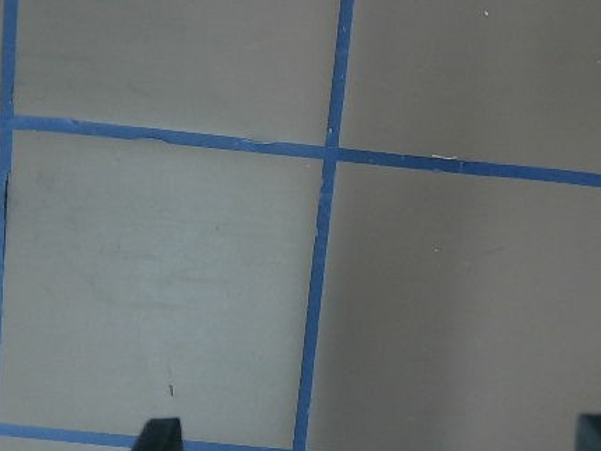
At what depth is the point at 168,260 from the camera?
1.628 ft

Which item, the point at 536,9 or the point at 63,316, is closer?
the point at 536,9

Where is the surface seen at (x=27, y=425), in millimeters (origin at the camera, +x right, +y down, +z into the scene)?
(-213, 155, 519)

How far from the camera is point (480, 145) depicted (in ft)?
1.565

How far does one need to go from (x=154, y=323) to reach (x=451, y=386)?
0.771 feet

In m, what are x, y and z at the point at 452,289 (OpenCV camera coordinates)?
(0.117, 0.049, 0.494)

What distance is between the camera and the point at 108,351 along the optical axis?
20.00 inches

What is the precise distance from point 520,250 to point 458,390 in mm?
119

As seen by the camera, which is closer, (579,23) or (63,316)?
(579,23)

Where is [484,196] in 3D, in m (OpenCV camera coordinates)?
(0.139, -0.022, 0.483)

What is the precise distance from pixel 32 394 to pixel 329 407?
23.0cm

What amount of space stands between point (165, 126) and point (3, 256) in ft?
0.519

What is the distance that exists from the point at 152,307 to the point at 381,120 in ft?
0.737

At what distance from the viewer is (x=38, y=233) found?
0.496 meters

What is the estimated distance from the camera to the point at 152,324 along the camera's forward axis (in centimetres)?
50.4

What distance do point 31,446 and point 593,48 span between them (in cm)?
52.7

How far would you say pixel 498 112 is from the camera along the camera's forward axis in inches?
18.62

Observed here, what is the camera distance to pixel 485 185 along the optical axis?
481 mm

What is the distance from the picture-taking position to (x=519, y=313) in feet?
1.624

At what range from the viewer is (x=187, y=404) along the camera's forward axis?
0.513 meters
